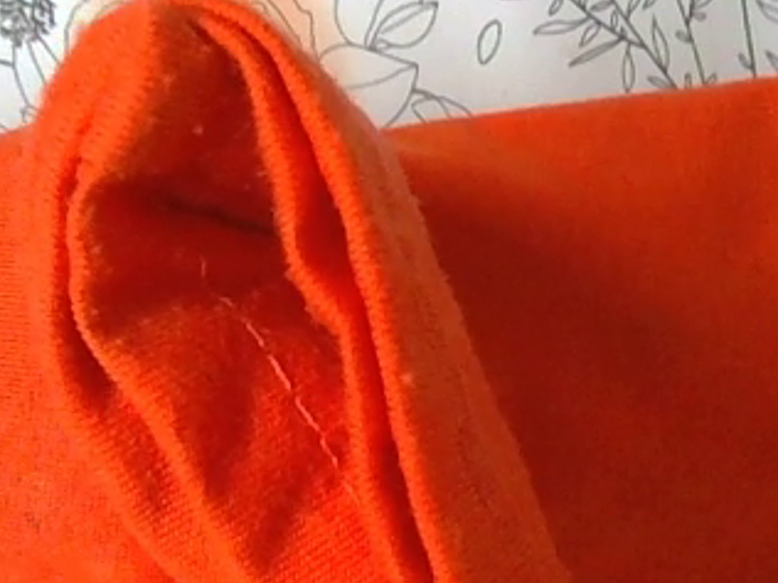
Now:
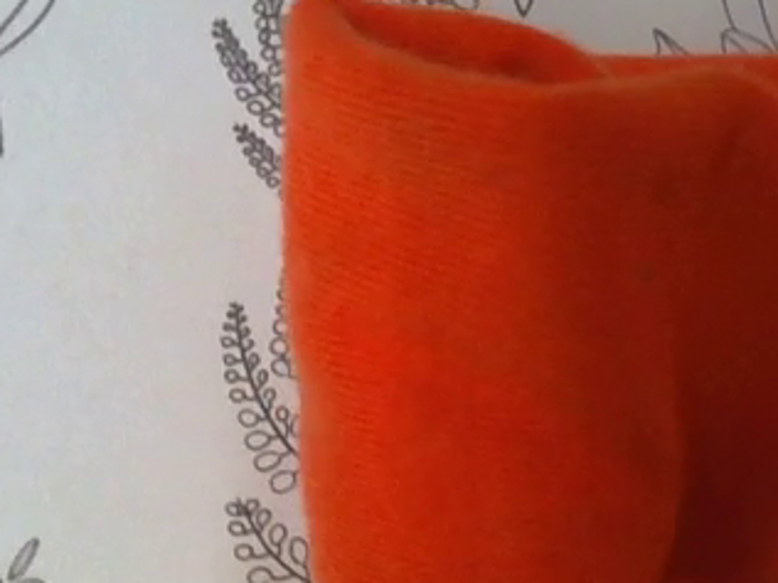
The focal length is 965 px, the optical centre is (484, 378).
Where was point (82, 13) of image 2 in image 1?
out of view
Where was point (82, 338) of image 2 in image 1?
out of view
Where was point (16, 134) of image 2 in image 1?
out of view
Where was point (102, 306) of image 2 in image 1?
out of view
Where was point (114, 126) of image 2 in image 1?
out of view
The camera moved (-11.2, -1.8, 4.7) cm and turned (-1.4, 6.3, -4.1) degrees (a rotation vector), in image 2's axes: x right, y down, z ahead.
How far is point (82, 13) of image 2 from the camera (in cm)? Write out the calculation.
Match in image 1: out of view, so can't triangulate
Estimated depth ≈ 8.4 cm
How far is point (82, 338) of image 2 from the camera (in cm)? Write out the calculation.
Match in image 1: out of view, so can't triangulate
Estimated depth ≈ 8.6 cm
